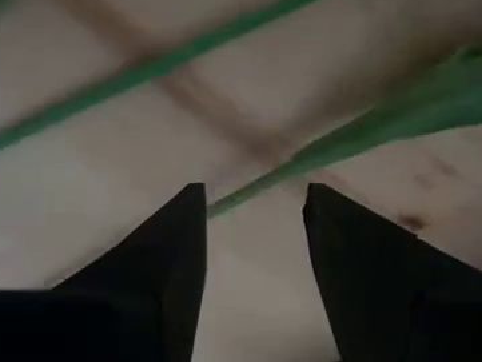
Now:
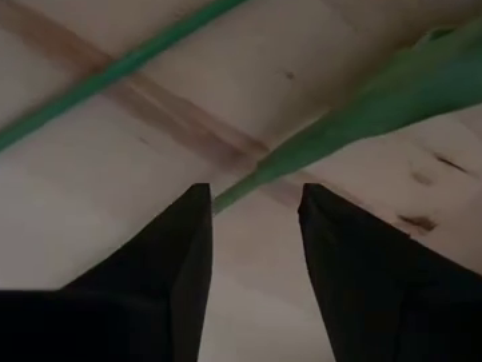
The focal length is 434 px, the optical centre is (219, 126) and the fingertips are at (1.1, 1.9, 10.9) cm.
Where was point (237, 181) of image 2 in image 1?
[262, 175]
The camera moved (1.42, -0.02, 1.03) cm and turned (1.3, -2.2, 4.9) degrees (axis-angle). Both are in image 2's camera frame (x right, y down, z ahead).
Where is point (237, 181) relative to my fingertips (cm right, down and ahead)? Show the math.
In image 1: (262, 175)
Lens distortion: small
With the camera's turn undone = (262, 175) rotated by (-1.3, 2.2, -4.9) degrees = (284, 181)
Disparity in x = 284 - 237 = 47 px
Pixels from centre = 284 - 219 = 65 px
Depth = (focal length · move right - pixels from centre · move ahead) / disparity = (434 · 1.42 - 65 · 1.03) / 47 = (616.28 - 66.95) / 47 = 549.33 / 47 = 11.7 cm
Right of the camera = (x - centre x) · depth / focal length = (237 - 219) · 11.7 / 434 = 0.5 cm
Down from the camera = (y - centre y) · depth / focal length = (181 - 126) · 11.7 / 434 = 1.5 cm
Offset = (right, down, depth) - fingertips = (0.5, 1.5, 11.7) - (1.1, 1.9, 10.9) = (-0.6, -0.4, 0.8) cm
Between the fingers? maybe
